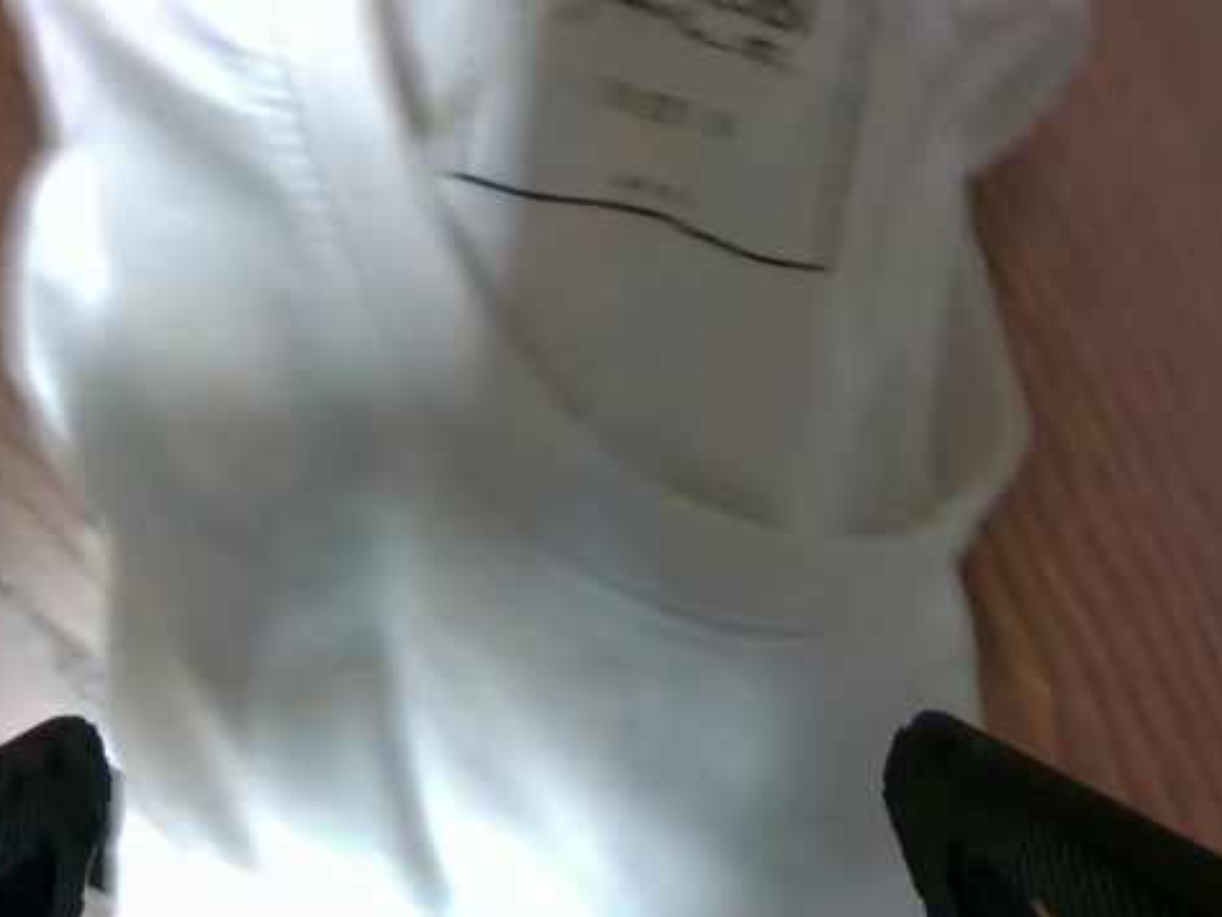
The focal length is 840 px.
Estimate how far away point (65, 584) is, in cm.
20.1
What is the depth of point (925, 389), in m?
0.242
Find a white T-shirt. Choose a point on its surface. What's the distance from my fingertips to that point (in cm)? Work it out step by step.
Where the fingertips would meet: pixel (494, 758), depth ≈ 9.5 cm
White T-shirt: pixel (509, 358), depth ≈ 21.1 cm
Ahead = object depth - fingertip depth = 21.1 - 9.5 = 11.6 cm
Right of the fingertips ≈ 0.3 cm
Down from the fingertips ≈ -6.0 cm
Total distance = √(ahead² + right² + down²) = √(11.6² + 0.3² + (-6.0)²) = 13.1 cm
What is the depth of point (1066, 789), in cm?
7.2
